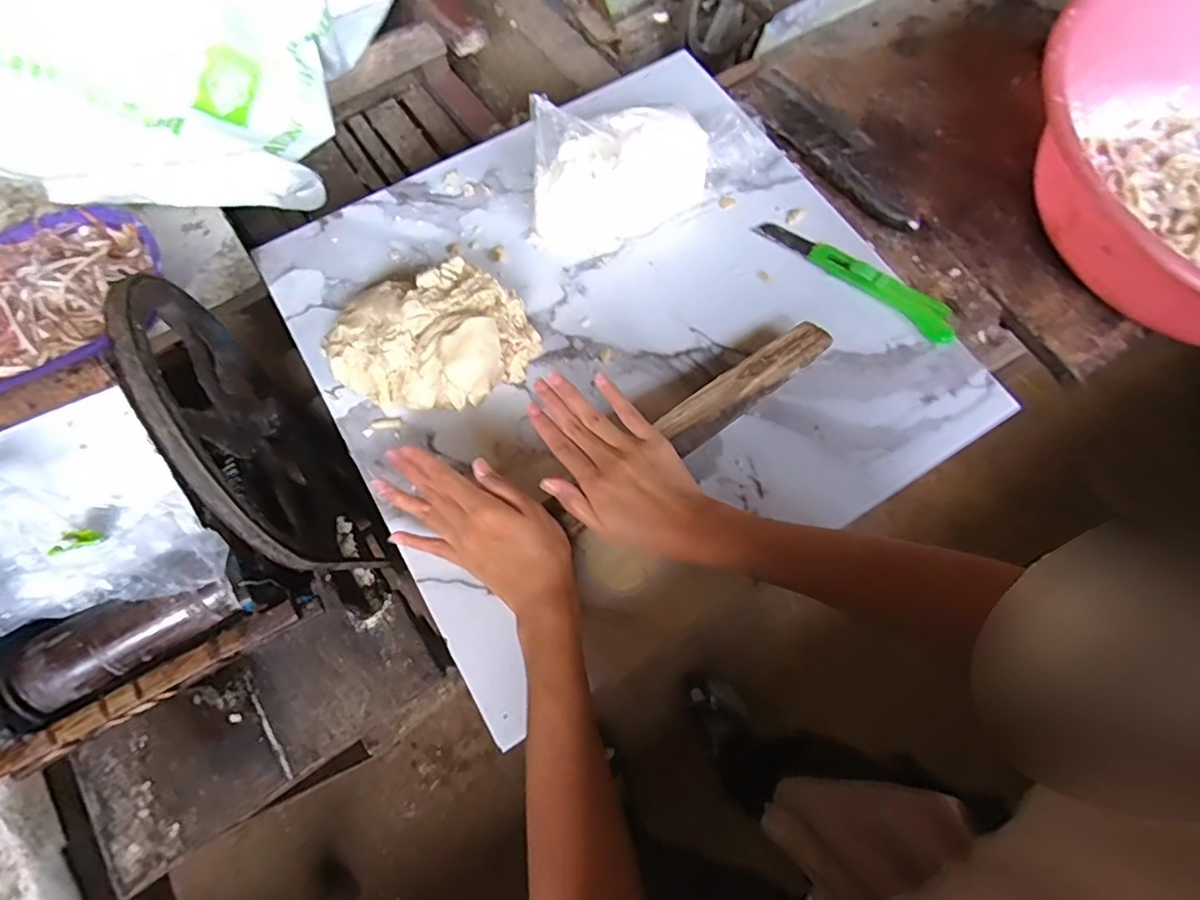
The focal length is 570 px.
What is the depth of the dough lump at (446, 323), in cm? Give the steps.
Edge pixels: (324, 339), (541, 339)
Actual span parallel to the image plane ≈ 17.8 cm
Apparent span = 541 − 324 = 217 px
Distance = focal length × actual span ÷ apparent span = 570 × 17.8 ÷ 217 = 46.8 cm
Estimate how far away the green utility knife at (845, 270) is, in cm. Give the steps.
Edge pixels: (769, 223), (956, 338)
Actual span parallel to the image plane ≈ 19.9 cm
Apparent span = √((956 − 769)² + (338 − 223)²) = 220 px
Distance = focal length × actual span ÷ apparent span = 570 × 19.9 ÷ 220 = 51.6 cm
